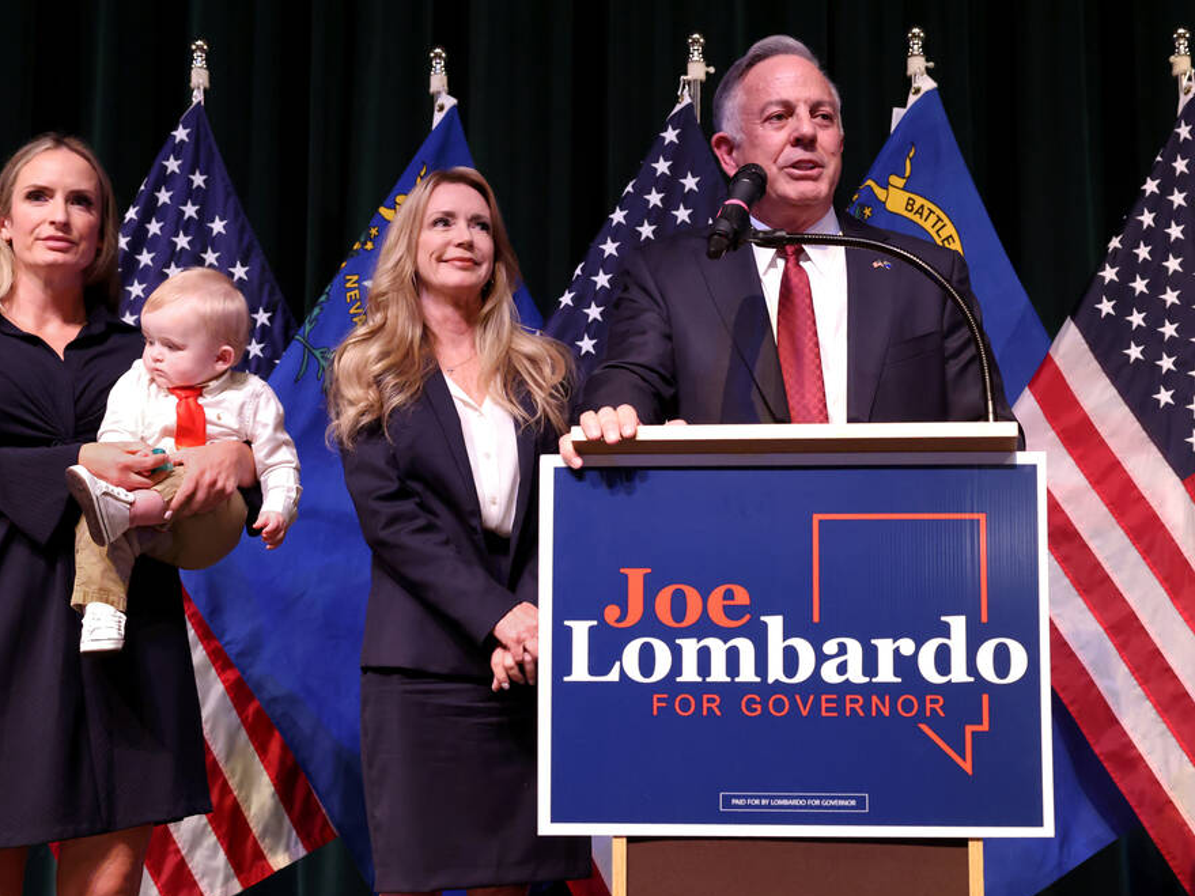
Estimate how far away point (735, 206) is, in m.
1.919
